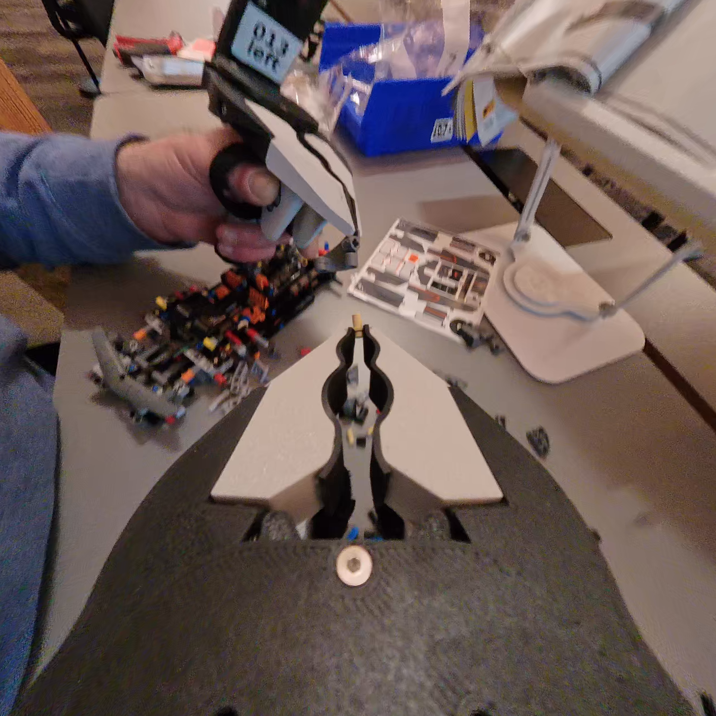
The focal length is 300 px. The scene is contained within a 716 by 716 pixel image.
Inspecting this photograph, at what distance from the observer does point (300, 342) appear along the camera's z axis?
308 millimetres

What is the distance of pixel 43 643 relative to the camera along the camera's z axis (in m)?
0.186

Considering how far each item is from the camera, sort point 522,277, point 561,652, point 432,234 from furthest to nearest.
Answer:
point 432,234 → point 522,277 → point 561,652

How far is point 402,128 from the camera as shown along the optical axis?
46.5cm

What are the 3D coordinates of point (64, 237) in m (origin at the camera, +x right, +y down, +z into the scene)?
(-0.254, -0.104, 0.260)

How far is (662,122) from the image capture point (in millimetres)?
197

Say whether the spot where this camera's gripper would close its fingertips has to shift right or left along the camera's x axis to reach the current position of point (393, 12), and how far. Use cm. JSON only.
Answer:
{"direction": "right", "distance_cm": 4.3}

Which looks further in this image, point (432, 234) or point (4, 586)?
point (432, 234)

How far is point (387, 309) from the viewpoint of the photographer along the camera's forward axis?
336 mm

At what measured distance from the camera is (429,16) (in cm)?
38.6

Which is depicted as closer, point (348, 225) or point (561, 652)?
point (561, 652)

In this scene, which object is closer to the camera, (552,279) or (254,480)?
(254,480)

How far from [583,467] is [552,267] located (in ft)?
0.820

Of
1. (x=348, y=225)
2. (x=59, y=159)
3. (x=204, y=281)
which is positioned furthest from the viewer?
(x=204, y=281)

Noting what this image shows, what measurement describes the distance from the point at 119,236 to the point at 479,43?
0.527m

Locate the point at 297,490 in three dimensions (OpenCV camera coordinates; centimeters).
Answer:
(-1.3, 2.9, 6.6)

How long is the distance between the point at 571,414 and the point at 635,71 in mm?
267

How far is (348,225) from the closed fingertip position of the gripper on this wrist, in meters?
0.056

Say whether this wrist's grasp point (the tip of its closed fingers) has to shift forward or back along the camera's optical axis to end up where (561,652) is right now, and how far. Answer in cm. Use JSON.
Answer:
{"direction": "back", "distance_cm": 11.2}

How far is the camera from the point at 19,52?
2.239 meters

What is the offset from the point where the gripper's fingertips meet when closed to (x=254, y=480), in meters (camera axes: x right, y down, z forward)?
(-0.024, 0.042, -0.086)

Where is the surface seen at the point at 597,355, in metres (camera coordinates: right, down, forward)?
(0.261, -0.003, 0.327)

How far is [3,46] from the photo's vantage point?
2.257 m

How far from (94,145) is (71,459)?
0.242m

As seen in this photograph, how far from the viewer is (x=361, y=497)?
0.241 metres

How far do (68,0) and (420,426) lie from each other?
2.461 meters

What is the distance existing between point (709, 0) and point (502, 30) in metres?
0.151
